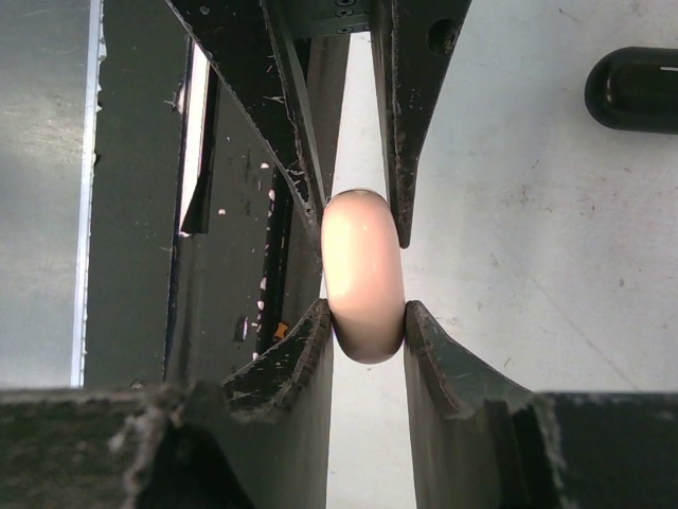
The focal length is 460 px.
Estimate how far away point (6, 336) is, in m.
0.307
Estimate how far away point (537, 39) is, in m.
0.241
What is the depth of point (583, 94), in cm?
24.0
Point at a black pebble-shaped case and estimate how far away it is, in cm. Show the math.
Pixel: (660, 90)
Opposite edges: (658, 133), (663, 48)
Size in pixels = √((663 - 658)² + (133 - 48)²) = 85 px
Real size ≈ 3.9 cm
Distance = focal length × real size / size in pixels = 460 × 3.9 / 85 = 21.1 cm
